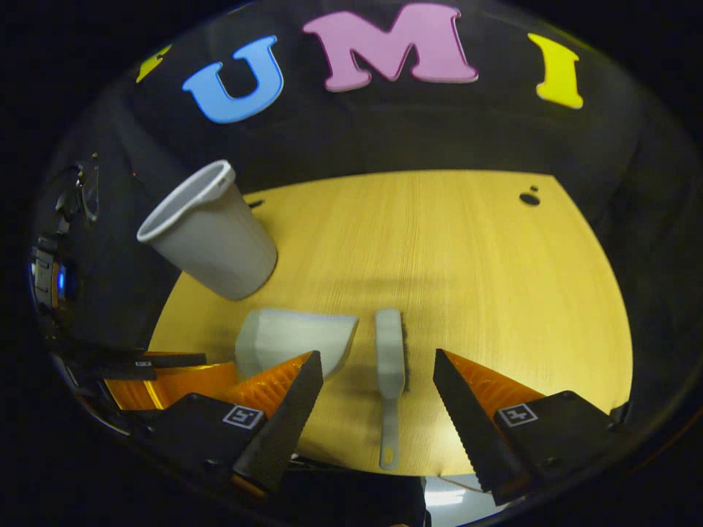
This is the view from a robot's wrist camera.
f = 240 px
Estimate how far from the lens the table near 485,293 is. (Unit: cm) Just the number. 32.6
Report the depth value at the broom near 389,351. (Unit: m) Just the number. 0.276
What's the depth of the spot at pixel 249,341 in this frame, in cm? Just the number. 35.9
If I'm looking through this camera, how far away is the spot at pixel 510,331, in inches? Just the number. 10.7
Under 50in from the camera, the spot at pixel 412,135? Yes
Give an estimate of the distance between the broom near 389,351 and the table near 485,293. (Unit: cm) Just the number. 18.9
